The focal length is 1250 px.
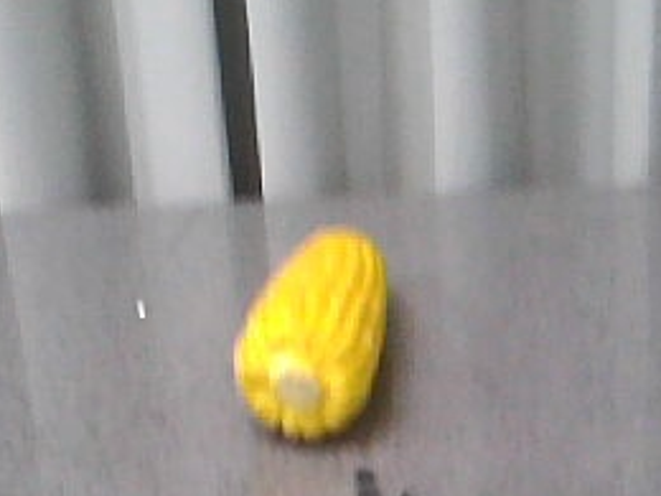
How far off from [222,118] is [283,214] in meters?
0.085

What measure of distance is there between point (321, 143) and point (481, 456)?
0.397 meters

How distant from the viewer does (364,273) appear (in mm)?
524

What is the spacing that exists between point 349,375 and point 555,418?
0.265 feet

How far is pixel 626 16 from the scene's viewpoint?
0.742 meters

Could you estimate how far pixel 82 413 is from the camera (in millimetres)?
496

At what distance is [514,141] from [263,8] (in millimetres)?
177

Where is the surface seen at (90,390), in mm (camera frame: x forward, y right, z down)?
(516, -99, 59)

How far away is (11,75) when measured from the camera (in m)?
0.798

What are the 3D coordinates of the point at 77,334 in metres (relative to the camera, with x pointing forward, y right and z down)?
(0.584, -0.118, 0.040)

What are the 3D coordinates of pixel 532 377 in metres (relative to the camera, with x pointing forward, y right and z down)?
(0.501, 0.081, 0.052)

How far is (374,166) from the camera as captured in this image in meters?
0.811

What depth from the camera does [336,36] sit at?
2.586 feet

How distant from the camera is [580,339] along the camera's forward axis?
536 mm

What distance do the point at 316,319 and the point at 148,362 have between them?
0.115m

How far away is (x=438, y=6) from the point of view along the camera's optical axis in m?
0.749

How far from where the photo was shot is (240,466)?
442 millimetres
